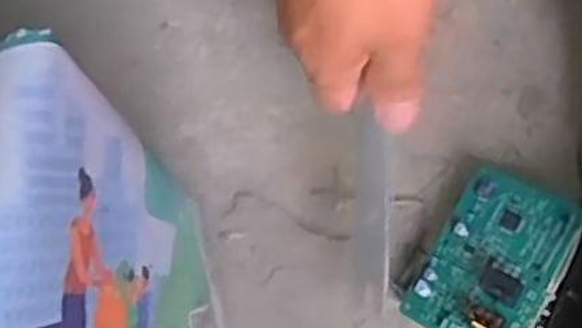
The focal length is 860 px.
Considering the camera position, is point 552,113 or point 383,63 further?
point 552,113

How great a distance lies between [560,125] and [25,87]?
1.246 feet

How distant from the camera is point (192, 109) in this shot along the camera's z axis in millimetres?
543

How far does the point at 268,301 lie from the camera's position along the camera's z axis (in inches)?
19.83

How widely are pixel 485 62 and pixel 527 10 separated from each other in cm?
4.8

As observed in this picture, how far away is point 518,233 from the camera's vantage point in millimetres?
476

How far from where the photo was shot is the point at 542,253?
469mm

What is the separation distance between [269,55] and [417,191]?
5.10 inches

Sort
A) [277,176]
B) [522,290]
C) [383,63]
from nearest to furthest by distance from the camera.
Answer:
[383,63], [522,290], [277,176]

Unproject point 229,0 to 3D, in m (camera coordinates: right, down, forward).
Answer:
(-0.040, -0.107, 0.566)

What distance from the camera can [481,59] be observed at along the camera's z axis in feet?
1.822

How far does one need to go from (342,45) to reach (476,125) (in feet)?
0.618

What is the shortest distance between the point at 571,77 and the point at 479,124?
67 mm

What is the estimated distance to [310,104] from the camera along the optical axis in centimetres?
54.1

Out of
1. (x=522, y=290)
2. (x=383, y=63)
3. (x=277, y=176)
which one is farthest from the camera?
(x=277, y=176)

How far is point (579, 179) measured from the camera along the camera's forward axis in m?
0.519

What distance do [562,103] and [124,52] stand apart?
279 millimetres

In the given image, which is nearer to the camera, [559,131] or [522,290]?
[522,290]

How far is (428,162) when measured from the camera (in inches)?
20.76

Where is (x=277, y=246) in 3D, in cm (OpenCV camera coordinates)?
(-0.8, 4.9, 51.0)

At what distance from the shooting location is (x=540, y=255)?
1.537 ft

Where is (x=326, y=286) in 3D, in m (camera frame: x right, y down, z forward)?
(0.020, 0.071, 0.501)

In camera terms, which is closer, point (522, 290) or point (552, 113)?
point (522, 290)
